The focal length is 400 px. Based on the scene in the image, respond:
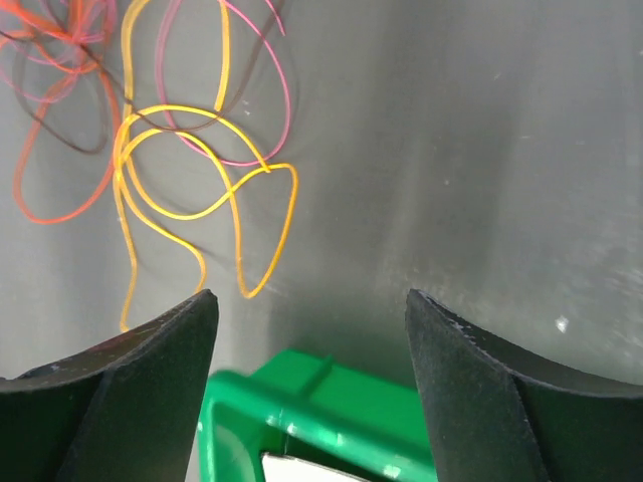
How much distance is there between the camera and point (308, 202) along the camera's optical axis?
20.3cm

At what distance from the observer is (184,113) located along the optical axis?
0.736 ft

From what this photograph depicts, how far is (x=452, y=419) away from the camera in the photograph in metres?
0.099

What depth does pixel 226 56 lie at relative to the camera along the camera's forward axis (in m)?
0.203

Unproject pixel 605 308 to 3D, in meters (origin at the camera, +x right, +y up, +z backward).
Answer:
(0.114, -0.026, -0.156)

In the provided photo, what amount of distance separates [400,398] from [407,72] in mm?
153

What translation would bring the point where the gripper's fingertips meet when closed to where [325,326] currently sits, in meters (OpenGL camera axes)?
(0.006, -0.026, -0.071)

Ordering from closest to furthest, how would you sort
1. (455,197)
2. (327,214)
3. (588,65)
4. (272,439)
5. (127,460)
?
(127,460)
(588,65)
(455,197)
(327,214)
(272,439)

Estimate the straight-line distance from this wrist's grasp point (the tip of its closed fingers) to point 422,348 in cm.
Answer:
4.5

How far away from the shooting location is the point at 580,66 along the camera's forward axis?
0.140m

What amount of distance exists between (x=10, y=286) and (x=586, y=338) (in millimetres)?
456

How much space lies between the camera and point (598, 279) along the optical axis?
0.507 ft

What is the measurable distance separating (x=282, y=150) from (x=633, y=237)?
0.155 m

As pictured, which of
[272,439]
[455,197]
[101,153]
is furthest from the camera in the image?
[101,153]

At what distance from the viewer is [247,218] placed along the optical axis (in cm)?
22.4

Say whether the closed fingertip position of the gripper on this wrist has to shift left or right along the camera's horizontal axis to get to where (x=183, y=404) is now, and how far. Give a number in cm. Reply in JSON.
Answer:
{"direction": "left", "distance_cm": 3.5}

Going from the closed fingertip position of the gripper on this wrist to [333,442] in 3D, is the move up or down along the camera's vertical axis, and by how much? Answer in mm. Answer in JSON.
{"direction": "down", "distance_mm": 60}

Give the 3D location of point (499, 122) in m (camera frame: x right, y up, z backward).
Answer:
(0.071, 0.049, -0.156)

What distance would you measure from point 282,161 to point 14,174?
0.257 m

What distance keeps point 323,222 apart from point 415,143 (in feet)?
0.199

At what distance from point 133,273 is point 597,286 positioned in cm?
27.7

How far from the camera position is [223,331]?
257mm

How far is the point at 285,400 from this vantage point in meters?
0.173

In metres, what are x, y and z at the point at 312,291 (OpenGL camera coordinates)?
(-0.005, -0.026, -0.217)

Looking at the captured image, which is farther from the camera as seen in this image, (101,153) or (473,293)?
(101,153)

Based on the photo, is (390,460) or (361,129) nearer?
(390,460)

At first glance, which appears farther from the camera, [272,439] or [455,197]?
[272,439]
